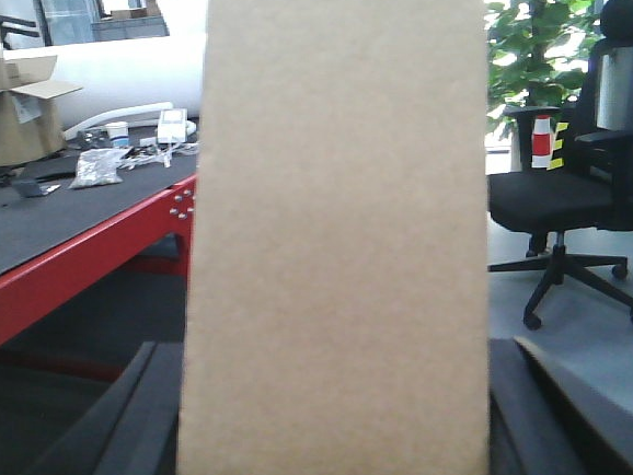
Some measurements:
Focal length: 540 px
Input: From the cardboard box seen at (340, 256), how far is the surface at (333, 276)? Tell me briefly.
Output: Best guess: 0.3 centimetres.
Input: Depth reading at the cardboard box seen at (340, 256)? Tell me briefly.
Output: Its depth is about 8.3 centimetres.
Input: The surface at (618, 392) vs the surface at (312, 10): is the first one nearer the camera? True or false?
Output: false
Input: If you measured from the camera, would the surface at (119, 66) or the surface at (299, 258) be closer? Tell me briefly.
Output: Pretty sure it's the surface at (299, 258).
